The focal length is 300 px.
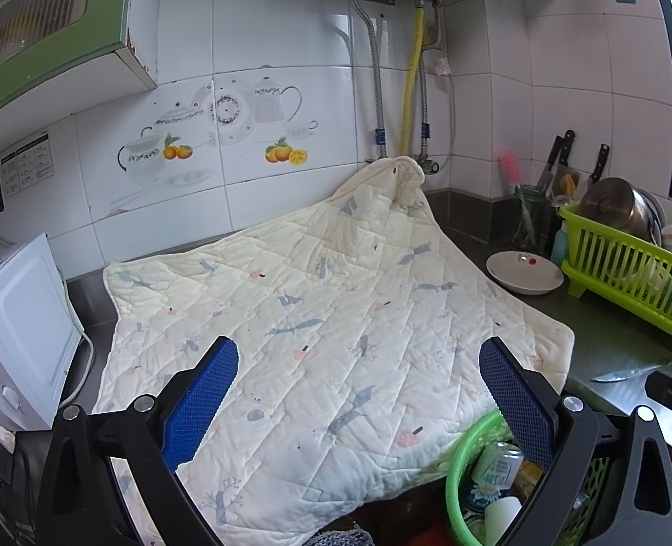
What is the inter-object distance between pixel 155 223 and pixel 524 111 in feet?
3.391

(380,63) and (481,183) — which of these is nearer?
(380,63)

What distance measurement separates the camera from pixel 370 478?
0.281 meters

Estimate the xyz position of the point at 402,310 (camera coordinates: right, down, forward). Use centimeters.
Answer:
(11.9, 6.8, 52.9)

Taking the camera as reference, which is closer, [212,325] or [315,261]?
[212,325]

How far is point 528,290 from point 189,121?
0.771 m

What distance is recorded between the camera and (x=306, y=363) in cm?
43.8

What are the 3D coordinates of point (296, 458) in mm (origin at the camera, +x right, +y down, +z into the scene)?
(-49, 213, 297)

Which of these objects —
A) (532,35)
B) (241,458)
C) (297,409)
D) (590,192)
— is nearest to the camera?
(241,458)

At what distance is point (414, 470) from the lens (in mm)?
310

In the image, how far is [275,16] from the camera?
1.554 feet

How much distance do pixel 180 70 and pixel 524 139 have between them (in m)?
0.940

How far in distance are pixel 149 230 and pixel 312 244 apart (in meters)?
0.375

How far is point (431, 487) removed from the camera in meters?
0.348

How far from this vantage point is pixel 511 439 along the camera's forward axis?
0.374 meters

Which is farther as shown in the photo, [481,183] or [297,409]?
[481,183]

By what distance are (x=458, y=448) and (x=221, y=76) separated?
76.8 centimetres

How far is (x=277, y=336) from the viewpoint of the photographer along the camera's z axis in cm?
49.6

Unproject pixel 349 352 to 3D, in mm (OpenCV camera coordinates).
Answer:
(19, 122, 452)

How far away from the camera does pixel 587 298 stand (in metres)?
0.480

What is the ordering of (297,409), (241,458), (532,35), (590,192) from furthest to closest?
(532,35) > (590,192) > (297,409) > (241,458)

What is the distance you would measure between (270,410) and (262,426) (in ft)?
0.090

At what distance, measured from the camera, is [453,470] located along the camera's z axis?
0.950ft
